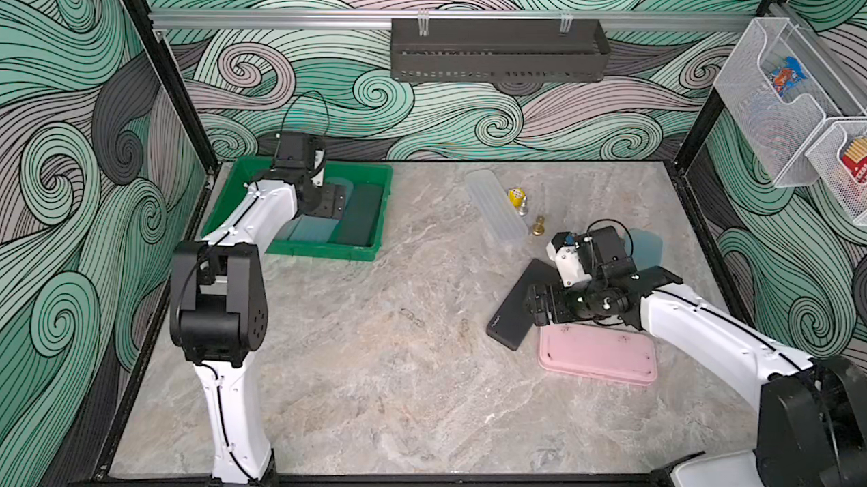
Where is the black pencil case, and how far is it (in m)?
(523, 307), 0.871 m
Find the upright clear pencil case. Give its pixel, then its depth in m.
(494, 203), 1.136 m
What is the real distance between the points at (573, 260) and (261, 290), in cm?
50.4
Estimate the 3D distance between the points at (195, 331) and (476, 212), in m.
0.705
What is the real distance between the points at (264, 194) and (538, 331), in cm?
55.7
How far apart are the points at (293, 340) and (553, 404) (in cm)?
48.6
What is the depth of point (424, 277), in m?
1.028
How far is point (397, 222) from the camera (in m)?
1.124
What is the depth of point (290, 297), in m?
0.999
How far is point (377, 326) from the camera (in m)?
0.957
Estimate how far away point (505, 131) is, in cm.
121.7
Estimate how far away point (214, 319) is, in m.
0.554
